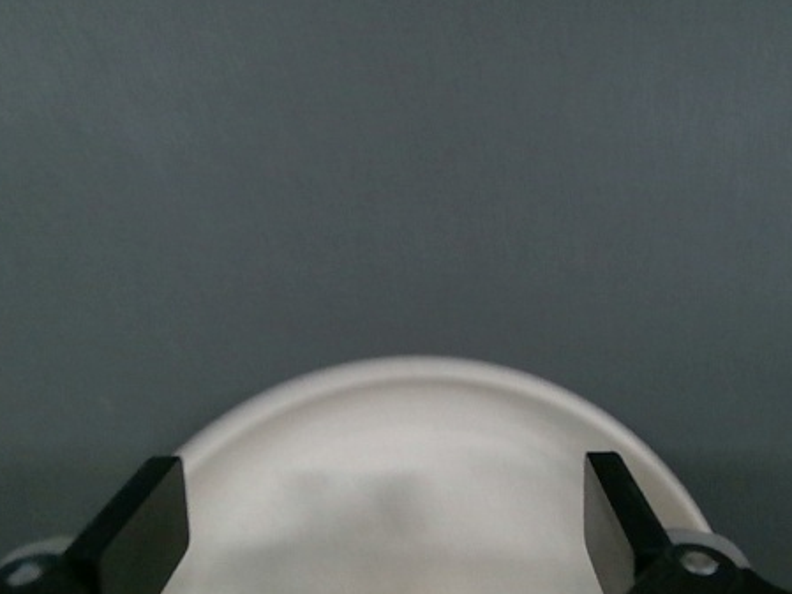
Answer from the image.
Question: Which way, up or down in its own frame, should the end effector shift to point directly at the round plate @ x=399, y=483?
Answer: Down.

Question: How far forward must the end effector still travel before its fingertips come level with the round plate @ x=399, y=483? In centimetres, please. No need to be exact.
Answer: 5 centimetres.

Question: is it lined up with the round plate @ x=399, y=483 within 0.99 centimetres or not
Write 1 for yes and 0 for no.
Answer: 0

